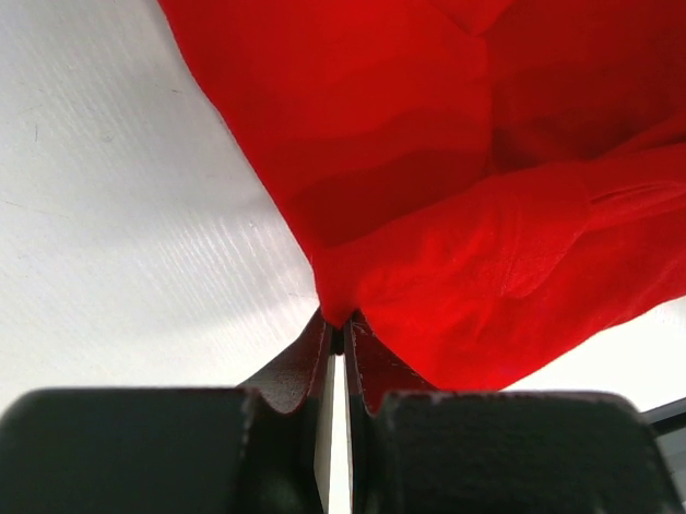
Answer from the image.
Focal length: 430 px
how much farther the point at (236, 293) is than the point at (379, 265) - 4.4 centimetres
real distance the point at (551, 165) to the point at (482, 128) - 3.4 centimetres
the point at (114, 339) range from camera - 20.0 centimetres
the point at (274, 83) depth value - 15.0 centimetres
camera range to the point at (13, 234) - 16.5 centimetres
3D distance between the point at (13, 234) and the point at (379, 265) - 14.2 centimetres
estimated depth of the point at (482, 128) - 17.0 centimetres
